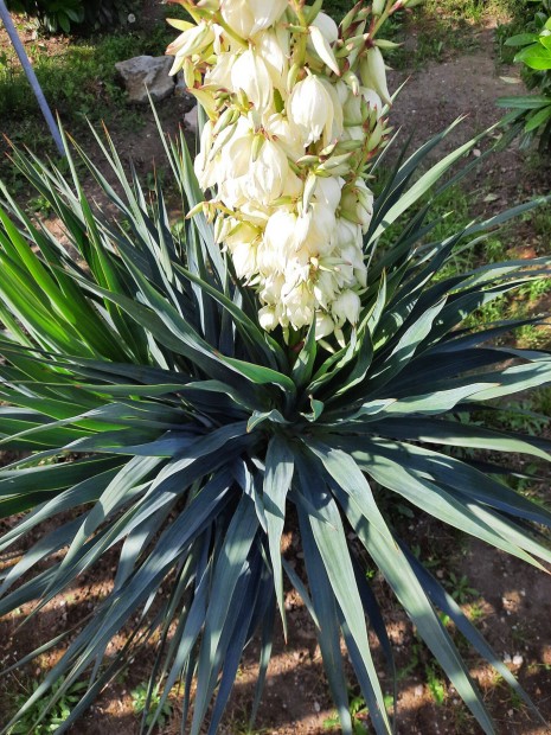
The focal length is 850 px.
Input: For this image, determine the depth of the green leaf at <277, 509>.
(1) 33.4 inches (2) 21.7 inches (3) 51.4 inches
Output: (3) 51.4 inches
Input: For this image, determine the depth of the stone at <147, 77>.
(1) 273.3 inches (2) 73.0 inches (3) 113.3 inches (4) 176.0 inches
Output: (3) 113.3 inches
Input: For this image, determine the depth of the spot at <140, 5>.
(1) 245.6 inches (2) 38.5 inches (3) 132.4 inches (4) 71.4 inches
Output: (3) 132.4 inches
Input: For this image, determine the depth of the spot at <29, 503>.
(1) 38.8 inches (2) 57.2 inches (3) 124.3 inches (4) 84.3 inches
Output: (2) 57.2 inches
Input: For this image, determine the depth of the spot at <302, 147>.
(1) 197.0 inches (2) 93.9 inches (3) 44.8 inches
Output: (3) 44.8 inches
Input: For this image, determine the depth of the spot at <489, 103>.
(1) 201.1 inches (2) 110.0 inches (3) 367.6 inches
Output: (2) 110.0 inches
